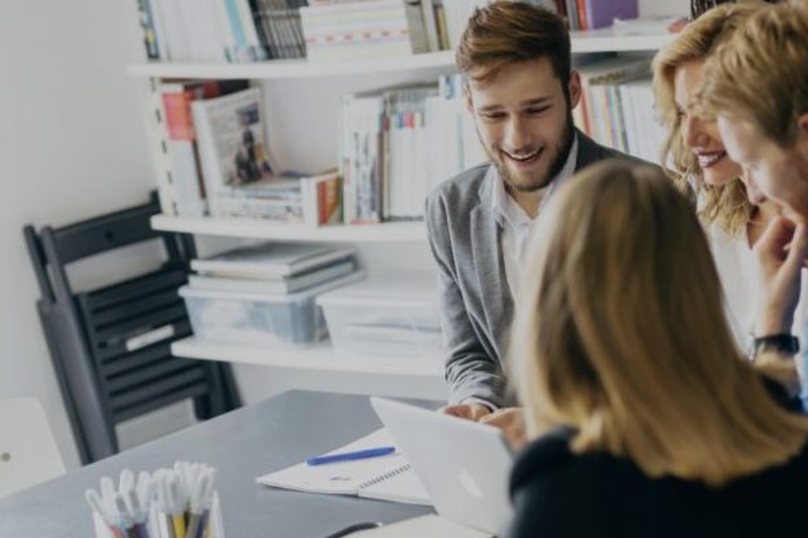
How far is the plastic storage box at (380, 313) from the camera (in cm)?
370.9
